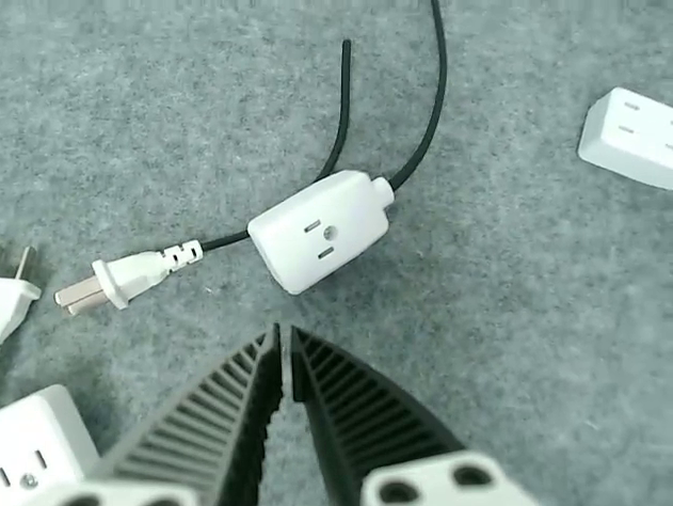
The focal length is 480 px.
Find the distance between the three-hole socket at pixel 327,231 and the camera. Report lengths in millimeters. 184
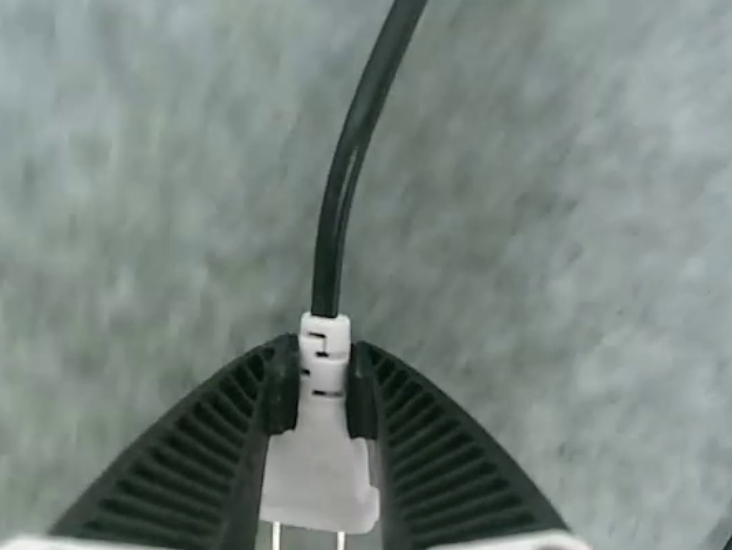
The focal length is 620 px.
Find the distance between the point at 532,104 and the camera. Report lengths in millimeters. 146
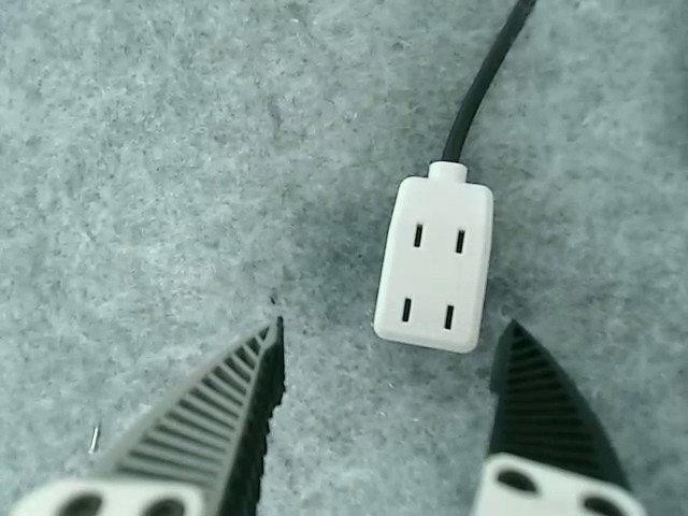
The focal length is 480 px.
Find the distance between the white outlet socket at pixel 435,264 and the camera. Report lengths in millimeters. 137
